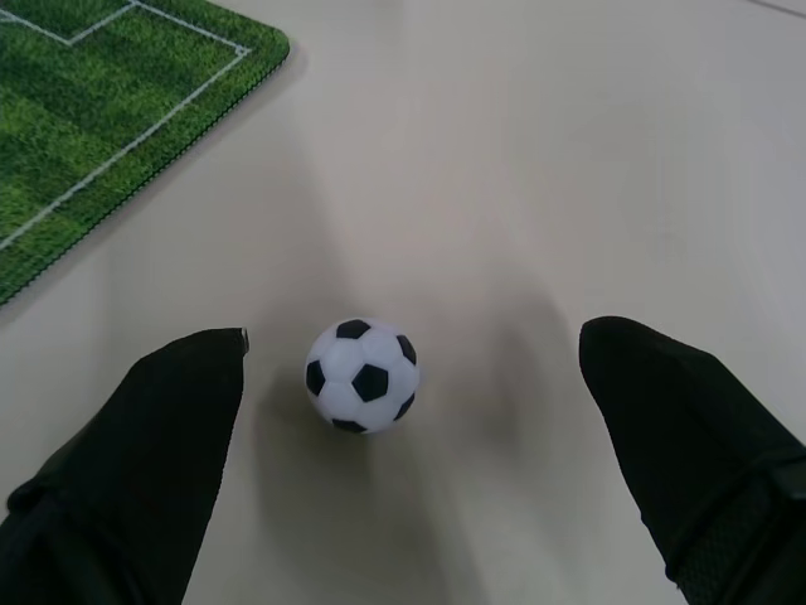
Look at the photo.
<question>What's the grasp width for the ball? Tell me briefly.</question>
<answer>The estimated width of the ball is 23 millimetres.</answer>
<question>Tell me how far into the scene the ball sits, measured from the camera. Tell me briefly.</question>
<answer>Looking through the camera, the ball is about 96 millimetres away.</answer>
